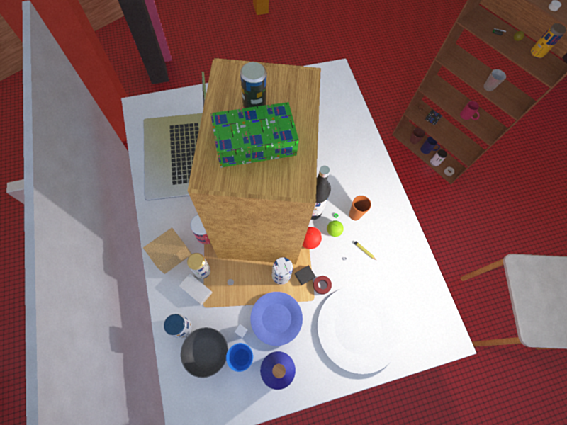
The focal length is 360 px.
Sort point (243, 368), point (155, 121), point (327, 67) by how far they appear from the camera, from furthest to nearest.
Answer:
point (327, 67) → point (155, 121) → point (243, 368)

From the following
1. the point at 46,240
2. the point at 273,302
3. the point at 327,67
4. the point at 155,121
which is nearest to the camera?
the point at 46,240

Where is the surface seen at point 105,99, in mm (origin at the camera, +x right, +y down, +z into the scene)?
(-1035, -659, 2093)

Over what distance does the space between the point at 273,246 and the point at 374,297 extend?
0.397 m

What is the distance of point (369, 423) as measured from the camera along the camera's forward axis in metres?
1.888

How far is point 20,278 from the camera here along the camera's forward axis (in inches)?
82.10

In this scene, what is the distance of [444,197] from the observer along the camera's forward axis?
2.425 meters

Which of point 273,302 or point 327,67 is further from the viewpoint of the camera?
point 327,67

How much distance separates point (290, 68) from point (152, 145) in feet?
2.336

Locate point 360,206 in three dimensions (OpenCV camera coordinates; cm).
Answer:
(27.6, -2.2, 129.0)

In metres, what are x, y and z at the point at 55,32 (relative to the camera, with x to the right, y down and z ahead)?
(-1.051, -0.829, 1.656)

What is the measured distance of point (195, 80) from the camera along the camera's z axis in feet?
8.869

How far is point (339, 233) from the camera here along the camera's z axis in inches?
48.74

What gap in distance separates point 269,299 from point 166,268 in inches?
13.83

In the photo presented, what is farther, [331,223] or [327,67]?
[327,67]

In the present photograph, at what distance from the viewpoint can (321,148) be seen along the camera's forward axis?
141.9 centimetres

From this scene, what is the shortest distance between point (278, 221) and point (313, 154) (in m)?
0.182

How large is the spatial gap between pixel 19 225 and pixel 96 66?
111.3 centimetres

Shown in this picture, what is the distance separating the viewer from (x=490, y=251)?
229.3 cm

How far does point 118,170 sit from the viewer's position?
155.8 cm

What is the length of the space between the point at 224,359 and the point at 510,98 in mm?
1880

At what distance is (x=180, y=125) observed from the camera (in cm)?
141.2
